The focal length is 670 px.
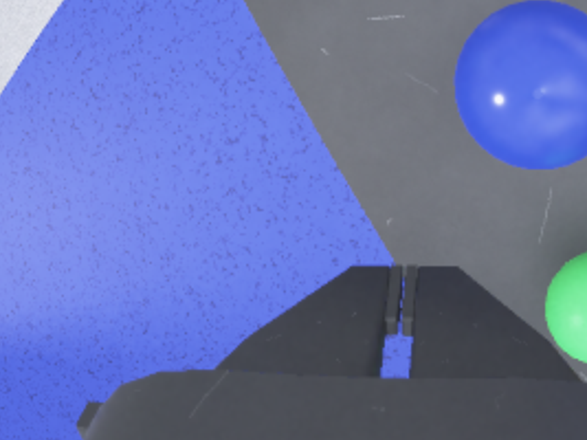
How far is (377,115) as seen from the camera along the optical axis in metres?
0.257

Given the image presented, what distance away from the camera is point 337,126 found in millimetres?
264

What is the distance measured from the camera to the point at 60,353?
14.41 inches

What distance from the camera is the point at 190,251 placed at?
1.017ft

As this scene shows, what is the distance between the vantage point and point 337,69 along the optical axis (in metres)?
0.257

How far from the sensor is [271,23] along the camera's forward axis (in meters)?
0.262

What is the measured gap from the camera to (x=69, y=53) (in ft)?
1.007

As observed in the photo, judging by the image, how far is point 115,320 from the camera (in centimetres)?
34.1

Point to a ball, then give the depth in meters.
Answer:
(539,84), 0.178 meters
